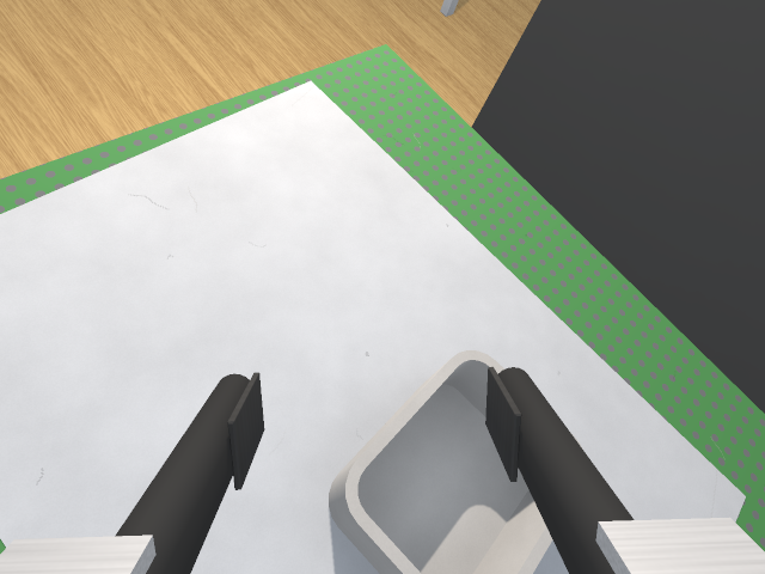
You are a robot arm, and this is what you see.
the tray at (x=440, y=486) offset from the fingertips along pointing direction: 102 millimeters.
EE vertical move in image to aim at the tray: Down.
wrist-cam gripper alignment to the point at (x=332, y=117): Left 29 millimeters / up 93 millimeters.
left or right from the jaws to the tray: Right.
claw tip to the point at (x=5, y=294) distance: 229 millimeters.
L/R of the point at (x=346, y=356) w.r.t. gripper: Left.
